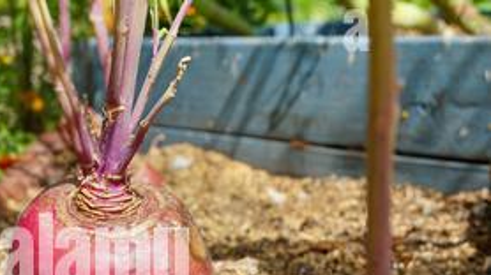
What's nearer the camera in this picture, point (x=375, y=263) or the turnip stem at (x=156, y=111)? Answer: Point (x=375, y=263), it seems.
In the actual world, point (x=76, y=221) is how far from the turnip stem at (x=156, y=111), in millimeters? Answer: That's roughly 69 millimeters.
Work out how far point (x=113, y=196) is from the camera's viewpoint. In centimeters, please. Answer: Its depth is about 70.6 centimeters.
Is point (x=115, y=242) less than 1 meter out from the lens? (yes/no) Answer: Yes
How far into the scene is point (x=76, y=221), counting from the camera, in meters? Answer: Roughly 0.702 meters.
